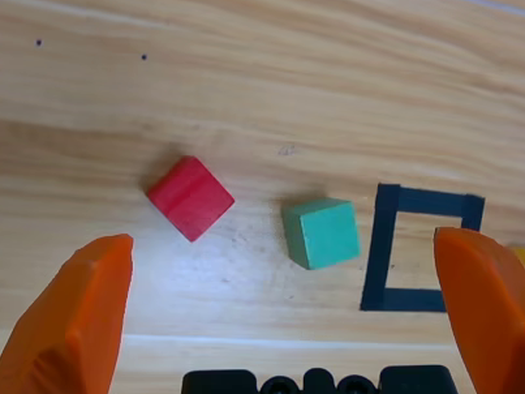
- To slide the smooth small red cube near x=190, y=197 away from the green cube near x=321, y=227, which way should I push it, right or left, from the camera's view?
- Left
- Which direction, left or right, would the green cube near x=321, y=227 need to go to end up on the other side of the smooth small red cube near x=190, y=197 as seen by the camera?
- Left
